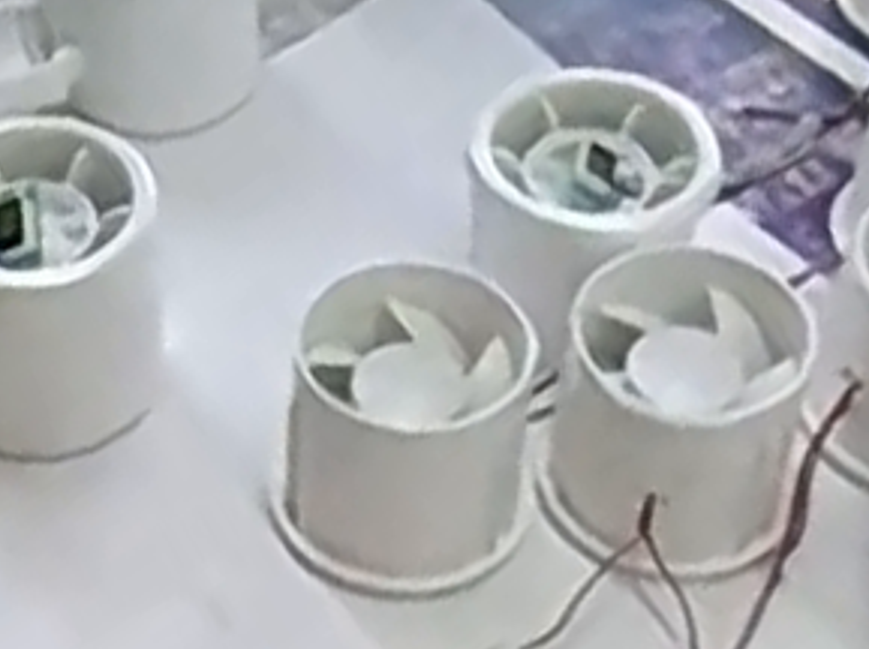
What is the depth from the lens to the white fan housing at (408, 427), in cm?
42.1
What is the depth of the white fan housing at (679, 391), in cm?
41.9
